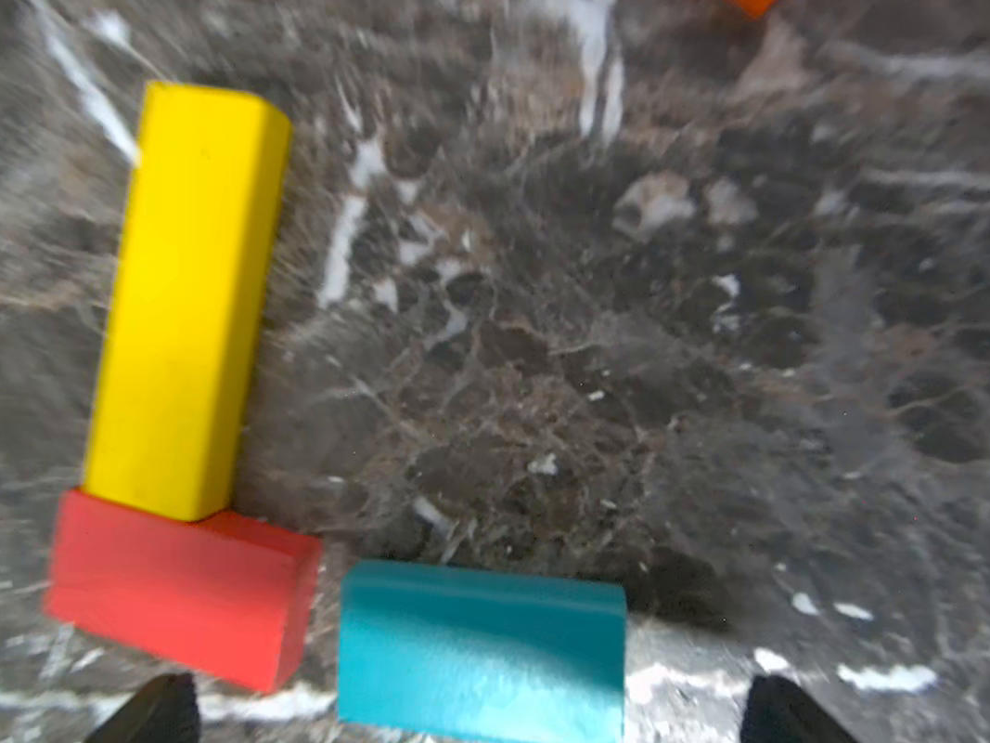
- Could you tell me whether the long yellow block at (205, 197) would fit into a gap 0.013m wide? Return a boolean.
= false
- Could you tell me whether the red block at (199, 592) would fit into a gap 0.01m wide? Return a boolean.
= false
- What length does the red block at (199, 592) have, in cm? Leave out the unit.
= 6.3
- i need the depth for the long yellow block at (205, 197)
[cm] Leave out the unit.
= 14.1
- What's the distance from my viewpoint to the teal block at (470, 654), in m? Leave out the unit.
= 0.126
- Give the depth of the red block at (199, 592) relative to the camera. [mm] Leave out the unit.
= 140
